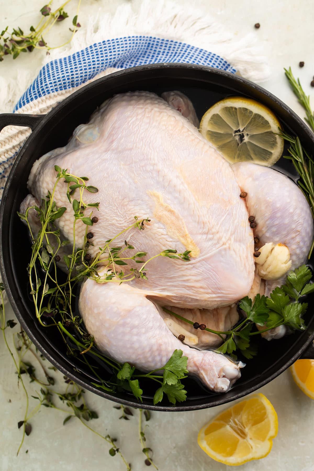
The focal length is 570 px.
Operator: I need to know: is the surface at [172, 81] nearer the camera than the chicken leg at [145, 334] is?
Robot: No.
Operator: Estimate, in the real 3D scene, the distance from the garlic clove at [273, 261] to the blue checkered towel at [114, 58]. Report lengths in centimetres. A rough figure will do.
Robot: 21 centimetres.
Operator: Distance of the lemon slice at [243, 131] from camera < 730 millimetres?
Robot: Yes.
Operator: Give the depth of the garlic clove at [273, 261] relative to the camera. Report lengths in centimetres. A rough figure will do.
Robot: 41 centimetres.
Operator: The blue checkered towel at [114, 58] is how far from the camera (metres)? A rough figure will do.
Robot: 0.46 metres.
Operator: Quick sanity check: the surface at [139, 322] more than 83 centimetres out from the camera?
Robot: No.
